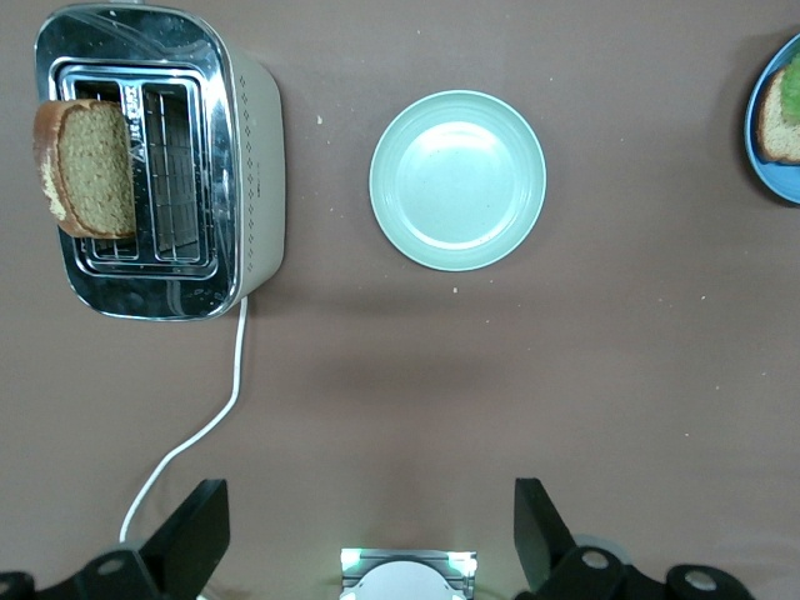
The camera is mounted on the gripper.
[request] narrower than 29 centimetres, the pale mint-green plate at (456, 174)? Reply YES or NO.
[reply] YES.
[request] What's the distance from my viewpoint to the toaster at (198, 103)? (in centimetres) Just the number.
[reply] 37.5
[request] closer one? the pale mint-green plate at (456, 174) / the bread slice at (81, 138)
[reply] bread slice
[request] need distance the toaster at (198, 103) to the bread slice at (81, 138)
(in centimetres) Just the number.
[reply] 8.8
